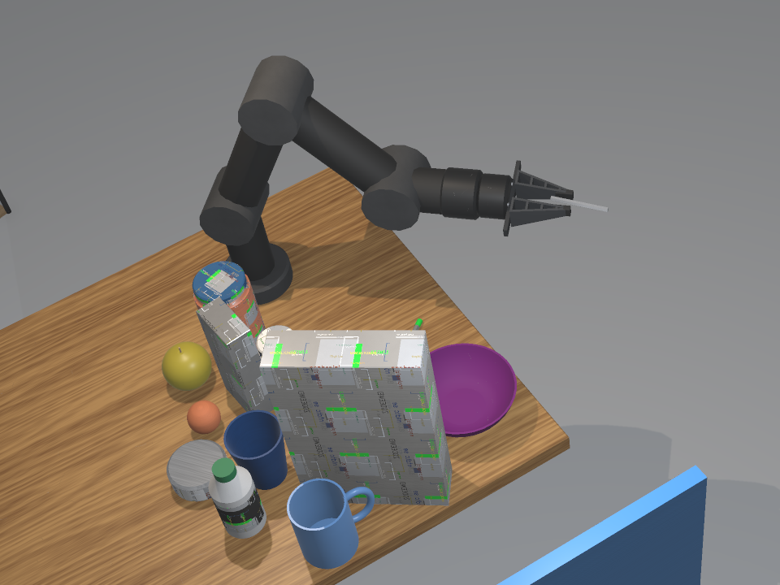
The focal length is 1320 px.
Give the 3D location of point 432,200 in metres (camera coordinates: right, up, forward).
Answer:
(0.059, 0.127, 1.815)

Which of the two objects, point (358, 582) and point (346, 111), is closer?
point (358, 582)

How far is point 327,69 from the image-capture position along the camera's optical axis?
3823 millimetres

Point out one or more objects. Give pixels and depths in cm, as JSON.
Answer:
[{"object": "mug", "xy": [321, 511], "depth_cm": 174.8}]

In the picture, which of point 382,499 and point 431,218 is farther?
point 431,218

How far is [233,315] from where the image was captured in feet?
5.88

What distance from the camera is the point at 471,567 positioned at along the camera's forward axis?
2687 millimetres

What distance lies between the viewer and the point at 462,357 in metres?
1.88

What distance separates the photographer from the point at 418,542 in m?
2.74

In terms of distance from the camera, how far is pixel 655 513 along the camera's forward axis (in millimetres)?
1454

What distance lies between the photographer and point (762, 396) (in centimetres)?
285.9

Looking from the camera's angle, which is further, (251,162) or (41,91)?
(41,91)

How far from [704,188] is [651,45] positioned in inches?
23.17

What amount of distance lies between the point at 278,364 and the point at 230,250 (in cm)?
46.5

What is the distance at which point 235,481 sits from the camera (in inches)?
66.77

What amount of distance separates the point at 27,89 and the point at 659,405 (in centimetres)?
217.8

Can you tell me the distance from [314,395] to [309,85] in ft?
1.45

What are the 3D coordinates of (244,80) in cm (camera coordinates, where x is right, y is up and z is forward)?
(-42.6, 61.8, 384.3)
